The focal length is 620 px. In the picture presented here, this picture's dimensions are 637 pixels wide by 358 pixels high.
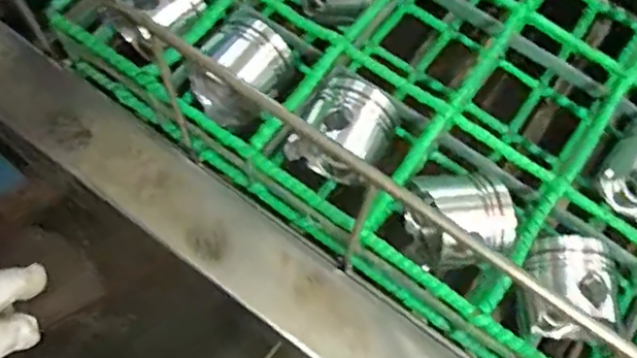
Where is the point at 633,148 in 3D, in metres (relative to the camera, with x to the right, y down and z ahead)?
(0.330, -0.032, 0.654)

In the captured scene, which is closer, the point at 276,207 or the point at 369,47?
the point at 276,207

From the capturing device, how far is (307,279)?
0.621 metres

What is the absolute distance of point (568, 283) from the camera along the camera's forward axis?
0.584m

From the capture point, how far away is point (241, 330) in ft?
4.130

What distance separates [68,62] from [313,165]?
328mm

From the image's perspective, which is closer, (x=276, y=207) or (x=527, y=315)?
(x=527, y=315)

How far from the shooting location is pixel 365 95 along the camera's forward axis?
0.653 meters

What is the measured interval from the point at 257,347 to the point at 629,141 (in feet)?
2.751

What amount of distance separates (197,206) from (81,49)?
21.6 centimetres

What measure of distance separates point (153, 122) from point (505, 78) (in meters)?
0.491

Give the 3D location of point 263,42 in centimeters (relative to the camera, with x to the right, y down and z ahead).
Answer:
(-6.0, -14.7, 67.2)

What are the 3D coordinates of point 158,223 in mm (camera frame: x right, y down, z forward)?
(-164, 45, 637)

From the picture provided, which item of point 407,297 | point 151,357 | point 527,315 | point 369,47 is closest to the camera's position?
point 527,315

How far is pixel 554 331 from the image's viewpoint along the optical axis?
0.619 m

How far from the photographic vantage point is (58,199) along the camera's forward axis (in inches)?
40.87

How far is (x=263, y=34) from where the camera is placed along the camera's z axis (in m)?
0.677

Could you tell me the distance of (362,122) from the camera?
2.088 feet

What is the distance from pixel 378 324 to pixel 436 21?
39.8cm

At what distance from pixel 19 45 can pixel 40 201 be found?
36.6 centimetres

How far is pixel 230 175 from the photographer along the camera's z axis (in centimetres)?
67.7

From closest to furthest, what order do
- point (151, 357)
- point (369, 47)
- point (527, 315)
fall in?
point (527, 315) < point (369, 47) < point (151, 357)

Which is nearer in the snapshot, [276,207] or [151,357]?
[276,207]
